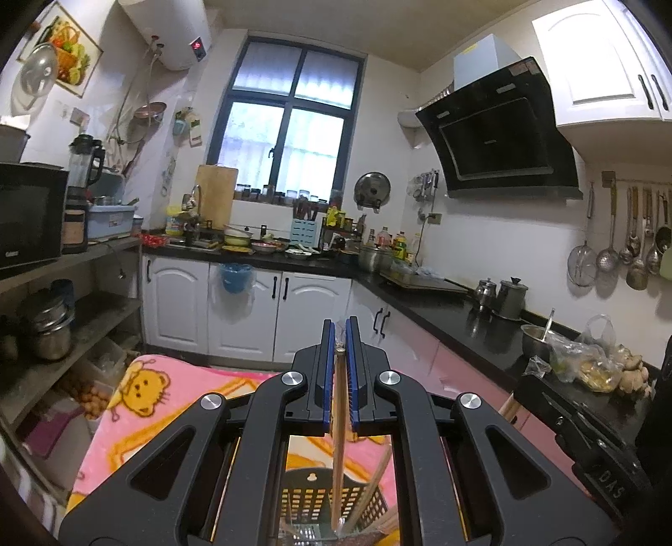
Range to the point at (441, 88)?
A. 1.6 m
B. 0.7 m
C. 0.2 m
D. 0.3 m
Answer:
A
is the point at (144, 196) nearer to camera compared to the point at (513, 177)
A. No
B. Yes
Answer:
A
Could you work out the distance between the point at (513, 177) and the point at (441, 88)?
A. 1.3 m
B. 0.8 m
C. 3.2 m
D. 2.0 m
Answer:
A
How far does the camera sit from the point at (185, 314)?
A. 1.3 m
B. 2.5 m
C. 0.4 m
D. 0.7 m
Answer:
A
